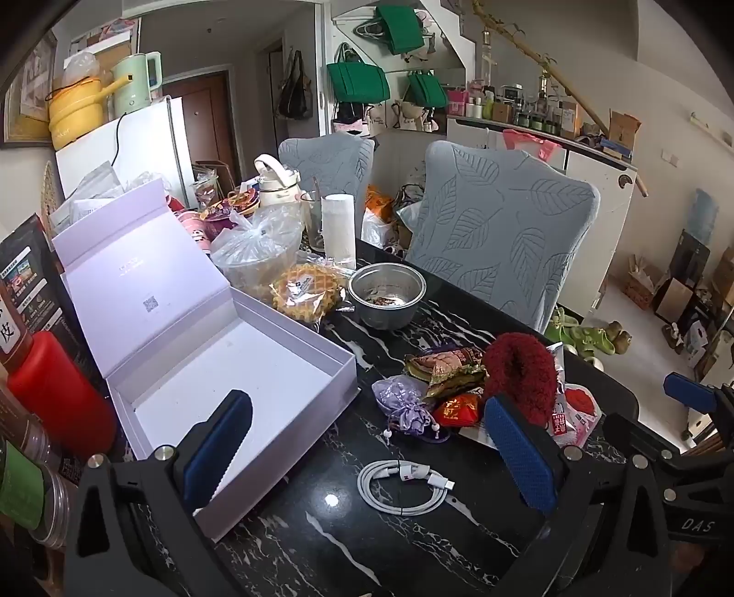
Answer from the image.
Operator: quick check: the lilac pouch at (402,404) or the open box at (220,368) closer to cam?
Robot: The lilac pouch
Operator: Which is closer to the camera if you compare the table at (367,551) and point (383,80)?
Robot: The table at (367,551)
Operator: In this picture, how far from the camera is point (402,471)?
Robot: About 0.212 metres
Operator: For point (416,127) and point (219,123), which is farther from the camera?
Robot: Point (219,123)
